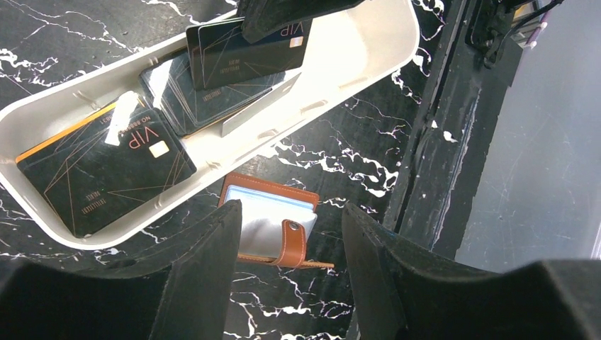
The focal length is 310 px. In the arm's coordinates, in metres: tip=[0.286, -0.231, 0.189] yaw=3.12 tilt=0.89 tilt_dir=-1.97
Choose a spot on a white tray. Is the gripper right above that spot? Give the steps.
White tray: at (363, 39)
Where the gripper would land: (221, 179)
Offset right in the picture ~ 0.158 m
Offset up in the picture ~ 0.154 m
Picture right, in the arm's axes = (cos(yaw), sin(yaw)) = (cos(3.12), sin(3.12)) = (-1.000, 0.022)
Picture up, in the arm's axes = (-sin(yaw), cos(yaw)) = (-0.022, -1.000)
Move = offset right * picture right + offset up * picture up = 0.158 * (-1.000, 0.022) + 0.154 * (-0.022, -1.000) = (-0.161, -0.151) m
Goal = tip + move = (0.286, -0.231) + (-0.161, -0.151) = (0.125, -0.382) m
Length of the move = sqrt((-0.161)**2 + (-0.151)**2) = 0.221 m
Lined up (within 0.02 m)? 0.221 >= 0.02, so no
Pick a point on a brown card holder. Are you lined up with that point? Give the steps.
Brown card holder: at (290, 258)
Where the gripper would land: (221, 179)
Offset right in the picture ~ 0.038 m
Offset up in the picture ~ -0.059 m
Picture right, in the arm's axes = (cos(yaw), sin(yaw)) = (cos(3.12), sin(3.12)) = (-1.000, 0.022)
Picture up, in the arm's axes = (-sin(yaw), cos(yaw)) = (-0.022, -1.000)
Move = offset right * picture right + offset up * picture up = 0.038 * (-1.000, 0.022) + (-0.059) * (-0.022, -1.000) = (-0.037, 0.060) m
Goal = tip + move = (0.286, -0.231) + (-0.037, 0.060) = (0.249, -0.171) m
Length of the move = sqrt((-0.037)**2 + 0.060**2) = 0.070 m
Lined up (within 0.02 m)? 0.070 >= 0.02, so no
